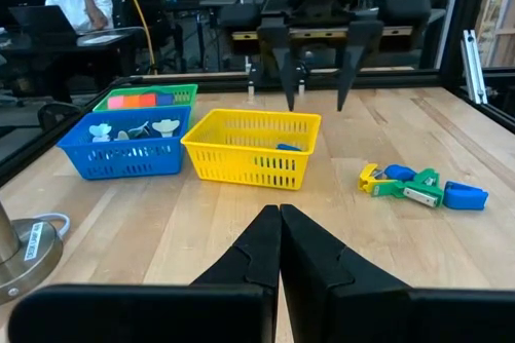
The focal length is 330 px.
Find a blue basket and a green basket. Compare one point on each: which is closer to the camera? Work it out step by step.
Blue basket: pixel (147, 156), depth ≈ 40.9 cm
Green basket: pixel (177, 89), depth ≈ 58.8 cm
Depths: 40.9 < 58.8
Closer to the camera: blue basket
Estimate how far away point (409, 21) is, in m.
0.293
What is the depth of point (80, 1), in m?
2.131
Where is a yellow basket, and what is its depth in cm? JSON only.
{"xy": [238, 156], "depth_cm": 36.8}
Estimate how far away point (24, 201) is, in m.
0.392
